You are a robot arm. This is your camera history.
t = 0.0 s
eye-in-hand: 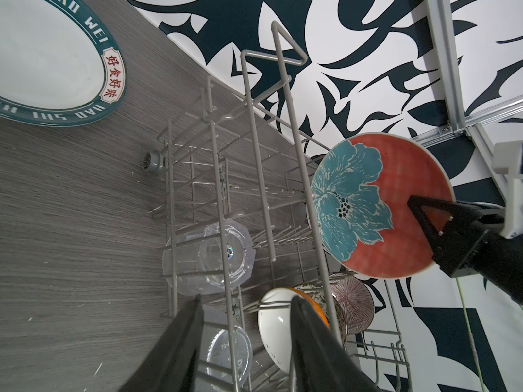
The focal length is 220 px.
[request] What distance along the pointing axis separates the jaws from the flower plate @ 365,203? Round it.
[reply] about 26 centimetres
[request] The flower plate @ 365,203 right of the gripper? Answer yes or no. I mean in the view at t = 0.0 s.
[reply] yes
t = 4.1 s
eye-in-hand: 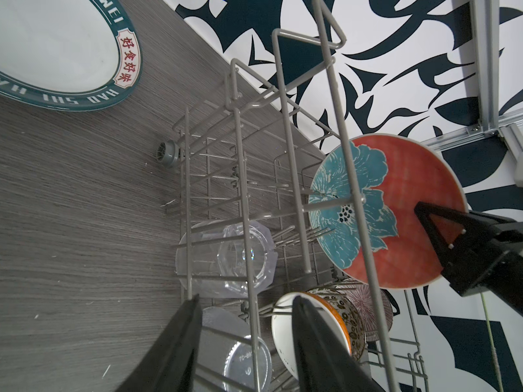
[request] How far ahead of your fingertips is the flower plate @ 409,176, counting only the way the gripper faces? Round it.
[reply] about 23 centimetres
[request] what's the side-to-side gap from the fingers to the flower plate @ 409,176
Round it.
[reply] right by 24 centimetres
